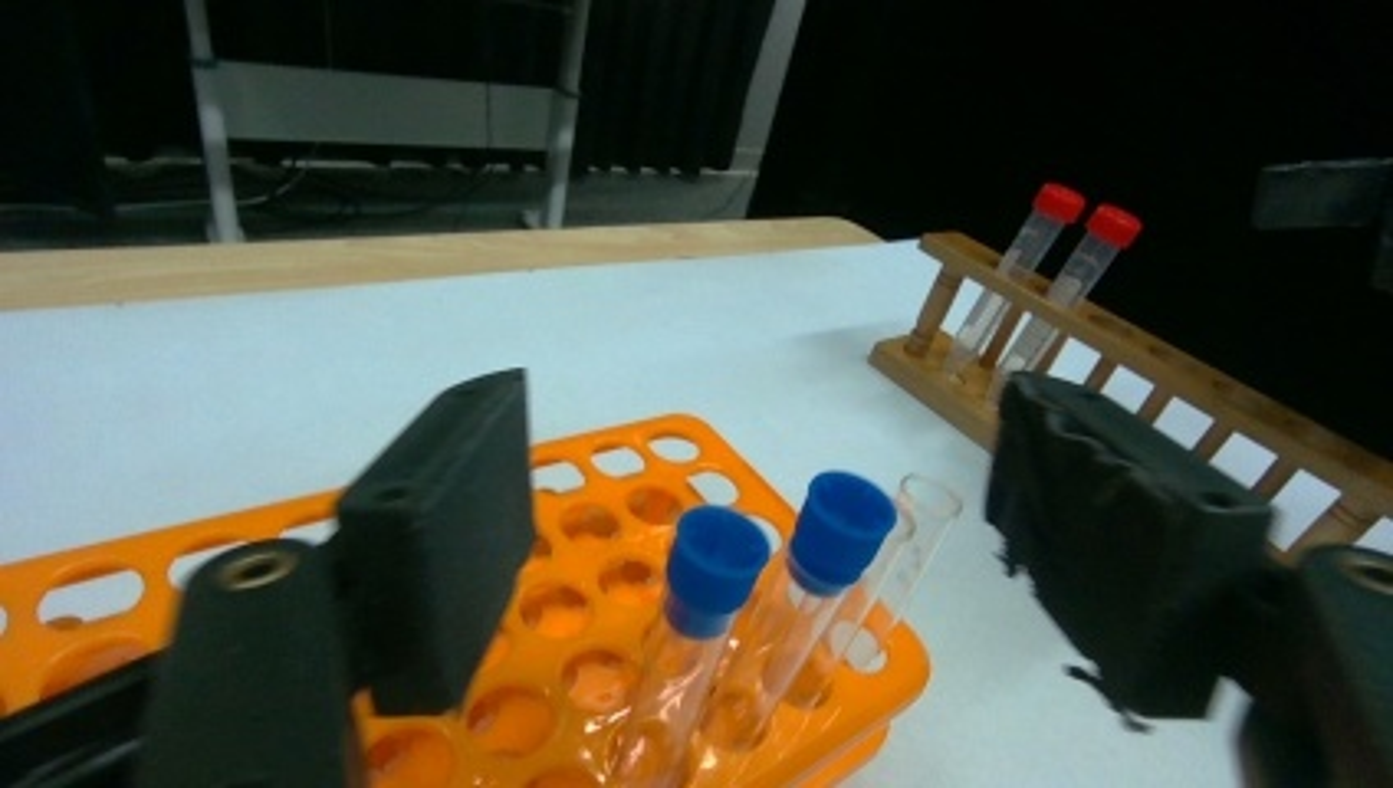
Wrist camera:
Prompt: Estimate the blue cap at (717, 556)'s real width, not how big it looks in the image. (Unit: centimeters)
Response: 1.5 cm

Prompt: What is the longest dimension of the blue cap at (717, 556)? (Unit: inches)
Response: 0.9 in

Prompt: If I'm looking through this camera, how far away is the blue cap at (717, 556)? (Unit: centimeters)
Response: 11.6 cm

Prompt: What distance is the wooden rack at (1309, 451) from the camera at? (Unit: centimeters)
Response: 27.8 cm

